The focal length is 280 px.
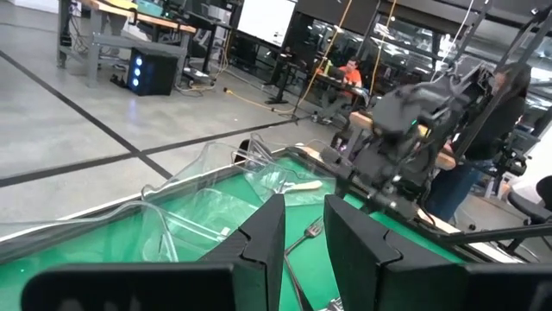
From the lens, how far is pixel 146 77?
2988 mm

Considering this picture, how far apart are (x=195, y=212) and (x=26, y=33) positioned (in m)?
4.77

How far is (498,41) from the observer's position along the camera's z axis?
3.75 meters

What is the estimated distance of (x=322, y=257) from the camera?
0.52m

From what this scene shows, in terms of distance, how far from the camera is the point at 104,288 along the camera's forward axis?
0.04 m

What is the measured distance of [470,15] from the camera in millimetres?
3851

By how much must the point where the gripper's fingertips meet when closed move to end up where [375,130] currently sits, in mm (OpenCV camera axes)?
(132, -59, 301)

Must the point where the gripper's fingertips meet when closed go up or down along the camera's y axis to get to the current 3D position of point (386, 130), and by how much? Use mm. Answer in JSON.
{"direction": "up", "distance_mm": 58}

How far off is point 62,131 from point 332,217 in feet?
8.25

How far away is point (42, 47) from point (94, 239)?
13.941 ft

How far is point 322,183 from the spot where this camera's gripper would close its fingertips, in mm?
657

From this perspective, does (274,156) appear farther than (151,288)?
Yes

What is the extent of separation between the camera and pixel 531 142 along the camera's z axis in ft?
11.78

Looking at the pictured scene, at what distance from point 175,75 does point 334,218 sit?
11.696 feet

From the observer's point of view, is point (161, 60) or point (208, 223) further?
point (161, 60)

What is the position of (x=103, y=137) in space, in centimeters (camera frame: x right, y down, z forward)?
(-134.5, -15.6, 213.1)

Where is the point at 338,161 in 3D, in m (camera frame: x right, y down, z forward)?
(0.107, 0.007, 0.500)

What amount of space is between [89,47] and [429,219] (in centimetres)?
323.4

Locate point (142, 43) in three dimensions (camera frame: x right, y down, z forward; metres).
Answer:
(-1.503, -1.263, 3.059)

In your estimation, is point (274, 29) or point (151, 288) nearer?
point (151, 288)

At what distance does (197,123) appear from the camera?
292.1 centimetres

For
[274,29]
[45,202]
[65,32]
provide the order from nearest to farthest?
[45,202]
[65,32]
[274,29]

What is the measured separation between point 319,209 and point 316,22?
15.153 feet

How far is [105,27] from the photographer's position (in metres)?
2.83

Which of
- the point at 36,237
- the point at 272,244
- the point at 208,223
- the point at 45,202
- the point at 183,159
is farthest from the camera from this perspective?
the point at 183,159

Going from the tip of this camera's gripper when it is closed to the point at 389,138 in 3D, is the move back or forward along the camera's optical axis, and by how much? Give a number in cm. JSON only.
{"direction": "forward", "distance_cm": 30.2}

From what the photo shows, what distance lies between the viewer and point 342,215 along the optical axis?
0.276ft
